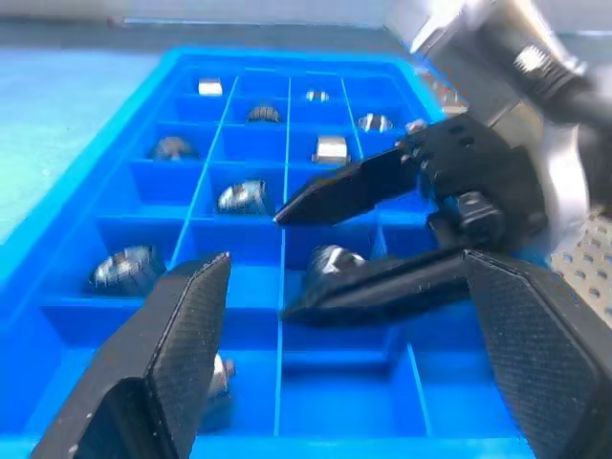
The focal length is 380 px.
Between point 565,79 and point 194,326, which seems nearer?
point 194,326

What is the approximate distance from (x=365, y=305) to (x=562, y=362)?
66 mm

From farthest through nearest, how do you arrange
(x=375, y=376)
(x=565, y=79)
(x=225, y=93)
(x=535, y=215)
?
(x=225, y=93), (x=375, y=376), (x=535, y=215), (x=565, y=79)

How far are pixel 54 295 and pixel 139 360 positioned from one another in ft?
0.431

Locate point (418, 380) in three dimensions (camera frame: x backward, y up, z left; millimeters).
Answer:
(-142, -57, -42)

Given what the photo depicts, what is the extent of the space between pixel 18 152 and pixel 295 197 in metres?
0.278

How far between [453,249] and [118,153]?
0.204 meters

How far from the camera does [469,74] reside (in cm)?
11.0

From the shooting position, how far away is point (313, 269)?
0.189 meters

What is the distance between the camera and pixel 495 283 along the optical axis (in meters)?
0.087

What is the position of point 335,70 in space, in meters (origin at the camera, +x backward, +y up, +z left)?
(-0.366, 0.157, -0.025)

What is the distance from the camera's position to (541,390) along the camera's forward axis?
0.070 meters

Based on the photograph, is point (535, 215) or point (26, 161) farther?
point (26, 161)

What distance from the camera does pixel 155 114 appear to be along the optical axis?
279mm

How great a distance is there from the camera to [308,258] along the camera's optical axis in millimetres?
206

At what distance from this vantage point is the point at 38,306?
0.496 feet

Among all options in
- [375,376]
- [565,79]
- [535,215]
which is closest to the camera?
[565,79]

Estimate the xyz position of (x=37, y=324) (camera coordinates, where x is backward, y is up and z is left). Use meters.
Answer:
(-0.151, -0.039, 0.111)

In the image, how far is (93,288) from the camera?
0.592ft

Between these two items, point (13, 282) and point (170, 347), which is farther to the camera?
point (13, 282)

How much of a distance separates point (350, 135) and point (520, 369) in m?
0.235

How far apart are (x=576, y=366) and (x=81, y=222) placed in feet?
0.660

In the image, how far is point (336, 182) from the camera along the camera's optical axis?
0.189 metres
